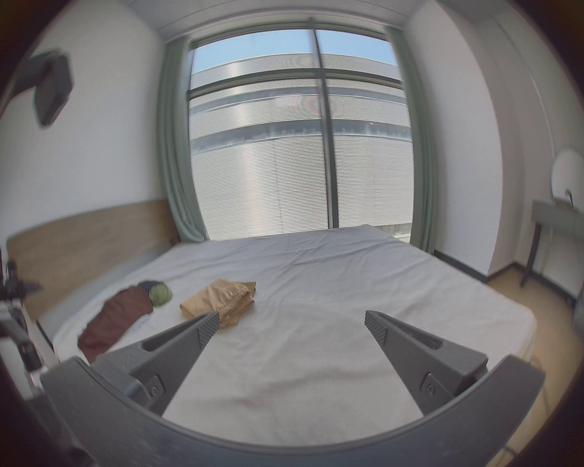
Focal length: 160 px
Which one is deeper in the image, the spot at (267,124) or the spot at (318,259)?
Of the spot at (318,259) and the spot at (267,124), the more distant from the viewpoint is the spot at (267,124).
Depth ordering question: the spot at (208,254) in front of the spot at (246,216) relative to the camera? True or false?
True
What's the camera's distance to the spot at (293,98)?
The spot at (293,98) is at a depth of 1.31m.
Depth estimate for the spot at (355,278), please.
Relative to the camera, the spot at (355,278) sits at a depth of 0.63m.
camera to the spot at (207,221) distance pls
The distance from the camera to the spot at (207,221) comes out to 1.50m.
